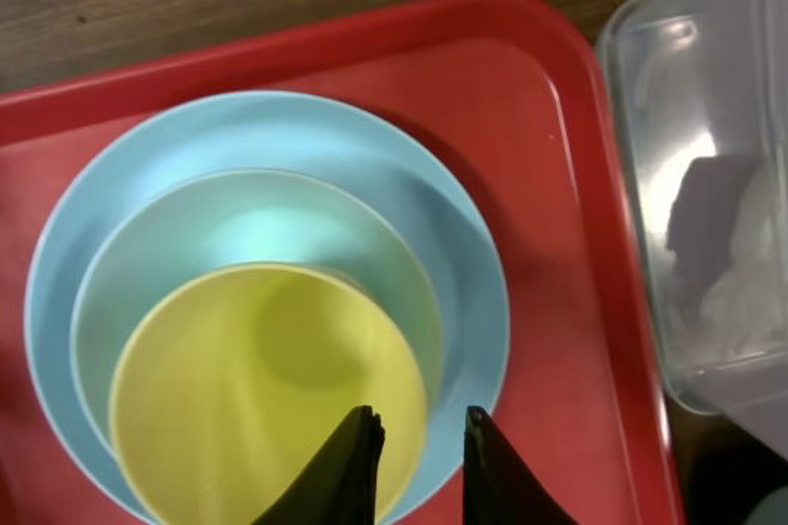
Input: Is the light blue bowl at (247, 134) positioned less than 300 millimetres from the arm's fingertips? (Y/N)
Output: Y
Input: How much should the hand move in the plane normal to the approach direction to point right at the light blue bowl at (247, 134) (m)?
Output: 0.068 metres left; 0.036 metres up
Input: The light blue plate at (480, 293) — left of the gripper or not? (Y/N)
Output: N
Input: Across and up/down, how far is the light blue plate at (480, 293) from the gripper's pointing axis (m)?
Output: 0.024 metres right; 0.025 metres down
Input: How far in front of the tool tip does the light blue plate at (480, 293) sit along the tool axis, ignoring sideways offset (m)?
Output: 0.100 metres
